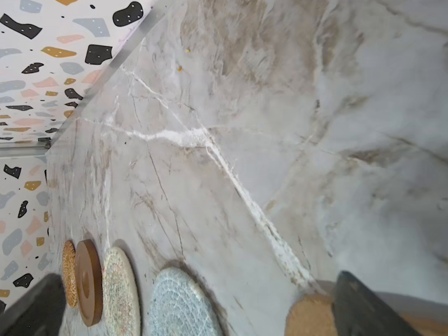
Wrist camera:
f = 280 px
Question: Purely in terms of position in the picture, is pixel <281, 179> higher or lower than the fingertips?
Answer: Higher.

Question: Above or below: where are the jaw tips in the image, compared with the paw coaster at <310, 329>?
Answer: Above.

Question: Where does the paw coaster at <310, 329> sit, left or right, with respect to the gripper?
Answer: Right.

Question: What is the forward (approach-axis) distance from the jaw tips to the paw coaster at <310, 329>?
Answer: 12 mm.

